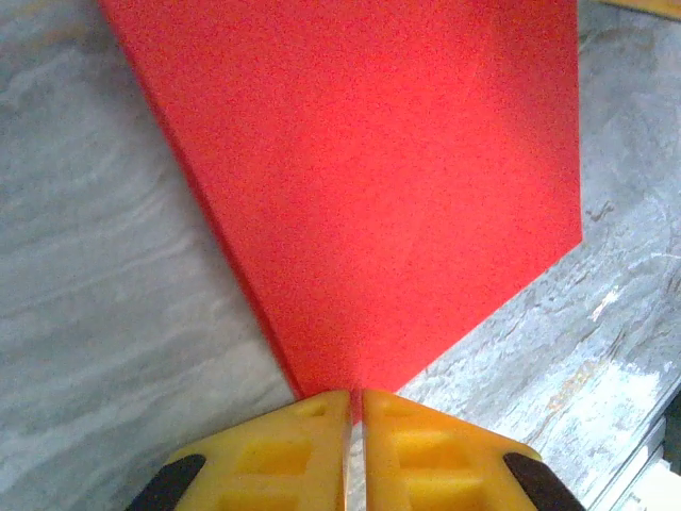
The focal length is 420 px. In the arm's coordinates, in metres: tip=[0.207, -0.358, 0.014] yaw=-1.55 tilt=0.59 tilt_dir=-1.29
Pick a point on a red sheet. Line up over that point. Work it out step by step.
Red sheet: pixel (377, 153)
Going straight down, the gripper lands at: (348, 410)
Gap right in the image: about 0.005 m
Gap up in the image: about 0.056 m
Image right, in the arm's axes = (cos(yaw), sin(yaw)) = (cos(-1.55), sin(-1.55)) = (0.021, -1.000)
Image up, in the arm's axes = (-sin(yaw), cos(yaw)) = (1.000, 0.021)
Move = gap right * image right + gap up * image up = 0.005 * (0.021, -1.000) + 0.056 * (1.000, 0.021) = (0.056, -0.004) m
Target = tip + move = (0.207, -0.358) + (0.056, -0.004) = (0.263, -0.362) m
Distance to move = sqrt(0.056^2 + (-0.004)^2) = 0.056 m
Lined up already (within 0.02 m)? 0.056 >= 0.02, so no
